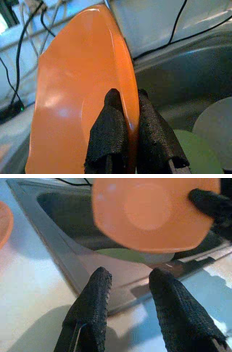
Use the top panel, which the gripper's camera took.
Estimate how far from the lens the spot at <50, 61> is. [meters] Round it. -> 0.20m
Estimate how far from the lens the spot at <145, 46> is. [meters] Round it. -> 0.49m
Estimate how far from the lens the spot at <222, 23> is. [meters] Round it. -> 0.44m
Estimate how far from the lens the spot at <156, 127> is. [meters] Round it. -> 0.06m
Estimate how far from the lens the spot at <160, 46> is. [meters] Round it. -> 0.48m
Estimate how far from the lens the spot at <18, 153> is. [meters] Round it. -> 0.25m
